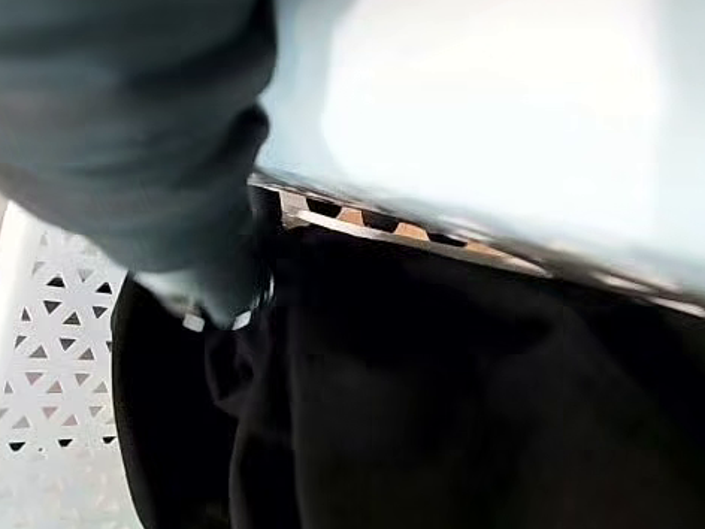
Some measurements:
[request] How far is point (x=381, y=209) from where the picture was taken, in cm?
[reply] ~8.6 cm
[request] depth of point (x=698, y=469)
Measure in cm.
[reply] ~8.1 cm
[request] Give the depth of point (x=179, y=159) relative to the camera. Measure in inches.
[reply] ~2.8 in
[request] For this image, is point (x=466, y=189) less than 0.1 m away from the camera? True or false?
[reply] true
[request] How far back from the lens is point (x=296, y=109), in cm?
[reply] ~7.9 cm
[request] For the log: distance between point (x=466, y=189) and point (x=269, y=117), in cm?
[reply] ~3.9 cm
